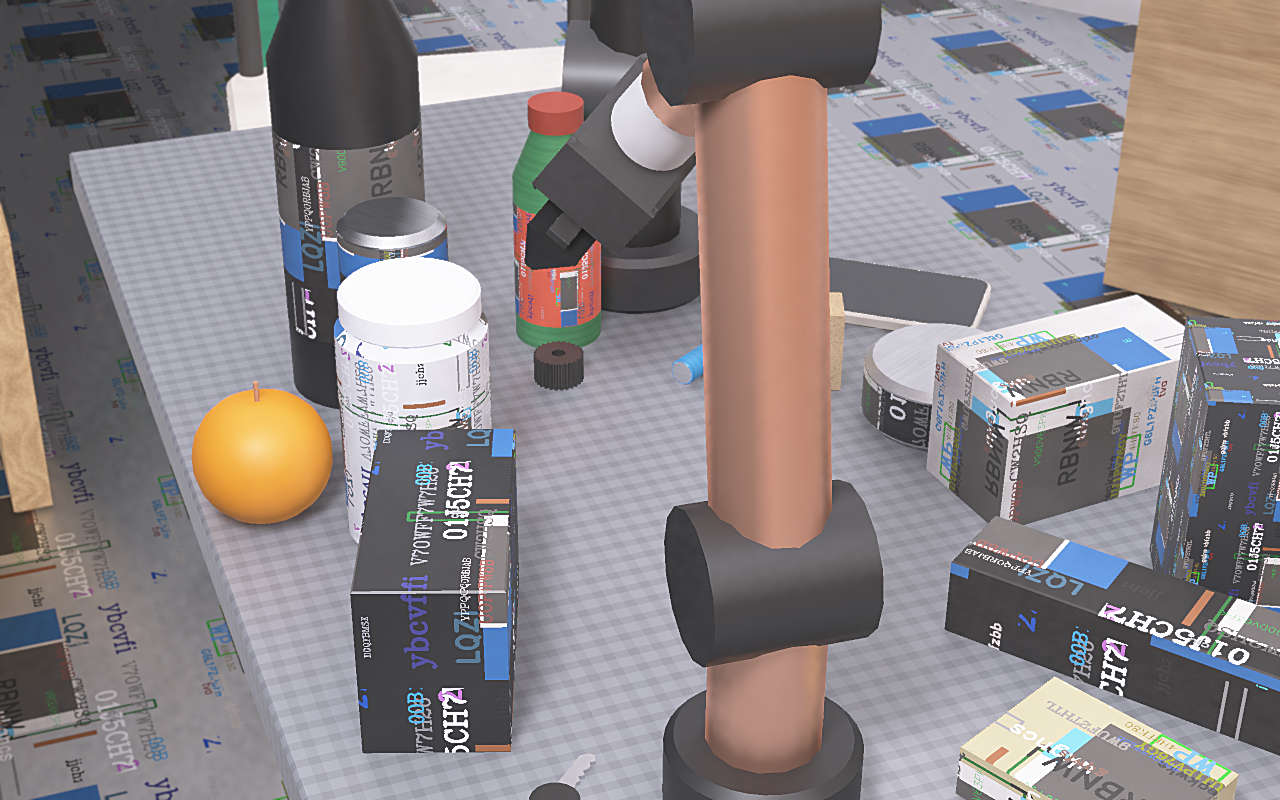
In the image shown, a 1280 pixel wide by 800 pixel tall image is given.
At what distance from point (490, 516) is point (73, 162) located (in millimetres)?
636

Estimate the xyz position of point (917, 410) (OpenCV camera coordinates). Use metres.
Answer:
(0.141, 0.005, 1.064)

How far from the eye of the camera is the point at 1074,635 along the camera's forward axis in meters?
0.91

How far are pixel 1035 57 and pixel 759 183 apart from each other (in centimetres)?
311.3

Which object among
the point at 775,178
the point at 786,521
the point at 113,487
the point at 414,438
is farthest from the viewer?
the point at 113,487

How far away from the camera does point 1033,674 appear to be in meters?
0.92

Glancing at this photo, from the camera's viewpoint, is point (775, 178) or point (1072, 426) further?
point (1072, 426)

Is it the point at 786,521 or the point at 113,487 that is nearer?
the point at 786,521

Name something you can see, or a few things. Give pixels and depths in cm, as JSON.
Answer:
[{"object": "box", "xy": [437, 592], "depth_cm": 82.8}]

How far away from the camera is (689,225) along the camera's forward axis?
1.23 metres

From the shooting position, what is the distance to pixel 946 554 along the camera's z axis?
39.28 inches

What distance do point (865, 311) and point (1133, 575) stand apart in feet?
1.04

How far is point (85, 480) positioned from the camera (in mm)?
2484

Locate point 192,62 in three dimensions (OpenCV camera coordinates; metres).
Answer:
(-0.784, -0.591, 3.654)

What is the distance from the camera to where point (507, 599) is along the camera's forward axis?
84.2 centimetres

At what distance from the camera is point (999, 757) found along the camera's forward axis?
830 mm

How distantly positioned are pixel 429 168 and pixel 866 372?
16.27 inches

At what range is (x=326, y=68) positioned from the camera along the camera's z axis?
101.5 cm
